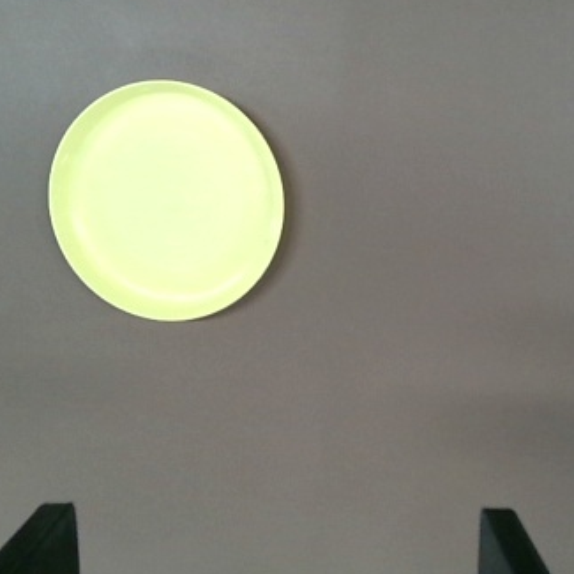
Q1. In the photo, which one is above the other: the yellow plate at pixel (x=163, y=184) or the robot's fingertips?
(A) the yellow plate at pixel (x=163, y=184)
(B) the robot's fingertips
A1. (A)

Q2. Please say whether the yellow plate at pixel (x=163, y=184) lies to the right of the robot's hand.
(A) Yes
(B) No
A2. (B)

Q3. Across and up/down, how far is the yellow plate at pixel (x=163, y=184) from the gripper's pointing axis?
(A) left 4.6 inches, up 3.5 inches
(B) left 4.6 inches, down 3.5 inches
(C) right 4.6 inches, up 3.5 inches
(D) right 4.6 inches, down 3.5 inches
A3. (A)

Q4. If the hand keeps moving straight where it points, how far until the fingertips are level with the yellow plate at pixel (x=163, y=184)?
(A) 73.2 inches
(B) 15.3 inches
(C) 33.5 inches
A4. (B)

